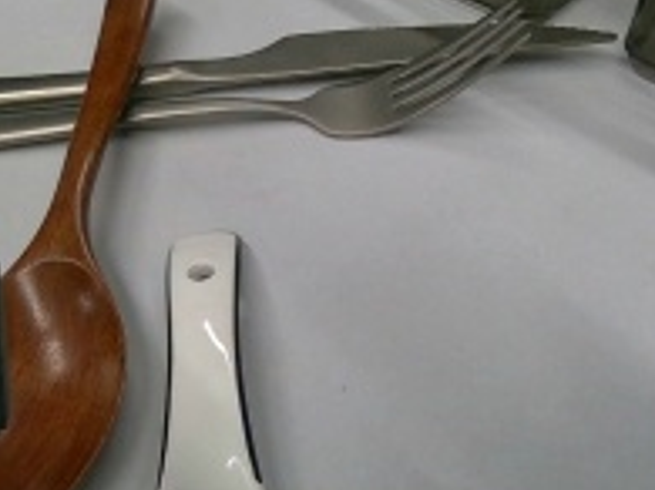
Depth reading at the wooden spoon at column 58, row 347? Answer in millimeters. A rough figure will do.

144

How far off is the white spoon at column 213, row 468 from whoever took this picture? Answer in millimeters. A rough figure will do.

131

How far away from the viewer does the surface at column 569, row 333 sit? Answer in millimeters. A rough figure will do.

158

